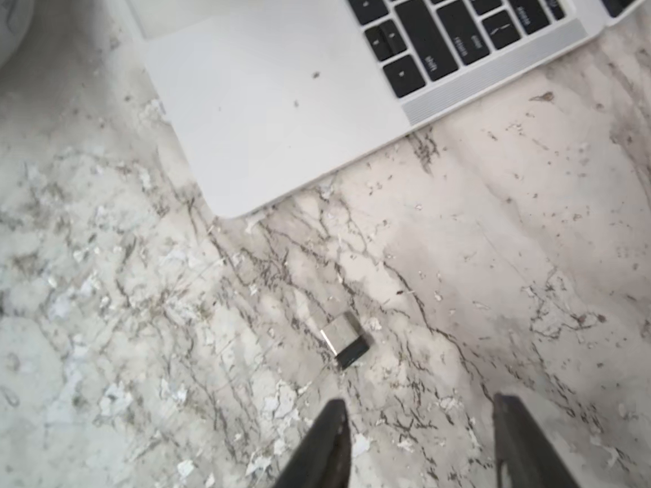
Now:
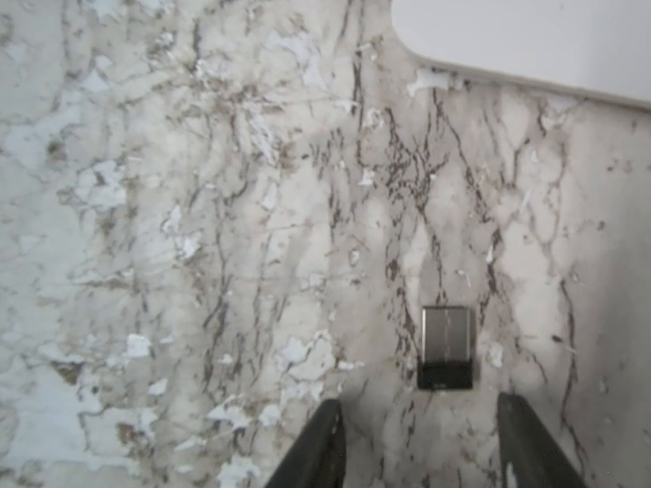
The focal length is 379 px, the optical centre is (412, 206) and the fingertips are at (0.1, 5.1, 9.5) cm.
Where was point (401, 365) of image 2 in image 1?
[330, 367]
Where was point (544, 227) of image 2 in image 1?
[357, 244]
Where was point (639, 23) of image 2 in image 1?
[331, 126]
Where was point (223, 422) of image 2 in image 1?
[257, 471]
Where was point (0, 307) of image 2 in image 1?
out of view
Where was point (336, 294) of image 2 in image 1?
[274, 358]
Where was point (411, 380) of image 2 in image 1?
[340, 370]
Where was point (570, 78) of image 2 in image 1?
[315, 173]
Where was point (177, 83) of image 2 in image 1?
[124, 318]
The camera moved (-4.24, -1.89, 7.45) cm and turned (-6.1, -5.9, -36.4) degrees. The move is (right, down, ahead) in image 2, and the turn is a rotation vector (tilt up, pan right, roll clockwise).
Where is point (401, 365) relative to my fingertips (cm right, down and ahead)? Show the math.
Same point in image 1: (330, 367)
Lens distortion: small
With the camera's turn undone = (330, 367) rotated by (6.1, 5.9, 36.4) degrees = (307, 257)
Shift in y = 257 − 365 = -108 px
Pixels from centre = 257 − 206 = 51 px
Depth = (focal length × move down − pixels from centre × move ahead) ÷ shift = (379 × (-1.89) − 51 × 7.45) ÷ (-108) = (-716.31 − 379.95) ÷ (-108) = -1096.26 ÷ (-108) = 10.2 cm
Right of the camera ≈ -0.3 cm
Down from the camera ≈ 4.0 cm
From the fingertips = (right, down, depth) − fingertips = (-0.3, 4.0, 10.2) − (0.1, 5.1, 9.5) = (-0.4, -1.1, 0.7) cm
Between the fingers? maybe
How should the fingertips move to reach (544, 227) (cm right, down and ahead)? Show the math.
Same point in image 1: (357, 244)
Lens distortion: small
With the camera's turn undone = (357, 244) rotated by (6.1, 5.9, 36.4) degrees = (395, 178)
Shift in x = 395 − 544 = -149 px
Pixels from centre = 395 − 412 = -17 px
Depth = (focal length × move right − pixels from centre × move ahead) ÷ shift = (379 × (-4.24) − (-17) × 7.45) ÷ (-149) = (-1606.96 − (-126.65)) ÷ (-149) = -1480.31 ÷ (-149) = 9.9 cm
Right of the camera = (x − centre x) × depth ÷ focal length = (544 − 412) × 9.9 ÷ 379 = 3.4 cm
Down from the camera = (y − centre y) × depth ÷ focal length = (227 − 206) × 9.9 ÷ 379 = 0.5 cm
From the fingertips = (right, down, depth) − fingertips = (3.4, 0.5, 9.9) − (0.1, 5.1, 9.5) = (3.3, -4.6, 0.4) cm
Between the fingers? no
